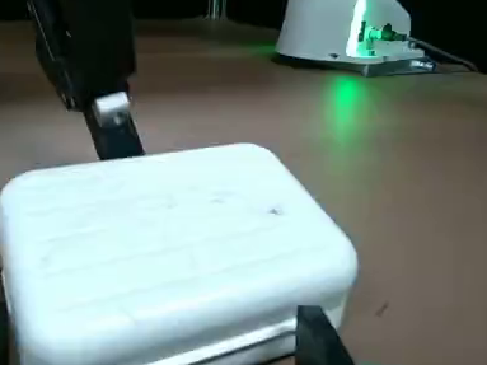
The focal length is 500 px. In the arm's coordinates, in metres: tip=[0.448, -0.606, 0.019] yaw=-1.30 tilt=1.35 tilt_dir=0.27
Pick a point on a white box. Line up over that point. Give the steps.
White box: pixel (159, 272)
Spot straight below the gripper: (154, 309)
Error right in the image ≈ 0.003 m
Error up in the image ≈ -0.012 m (as if seen from straight overhead; perspective puts the point's pixel above the landing spot)
Image right, in the arm's axes = (cos(yaw), sin(yaw)) = (cos(-1.30), sin(-1.30)) = (0.267, -0.964)
Image up, in the arm's axes = (-sin(yaw), cos(yaw)) = (0.964, 0.267)
Move = error right × image right + error up × image up = 0.003 × (0.267, -0.964) + (-0.012) × (0.964, 0.267) = (-0.011, -0.006) m
Target = tip + move = (0.448, -0.606) + (-0.011, -0.006) = (0.437, -0.612) m
Length of the move = √((-0.011)² + (-0.006)²) = 0.013 m
Lined up already (within 0.02 m)? 0.013 < 0.02, so yes
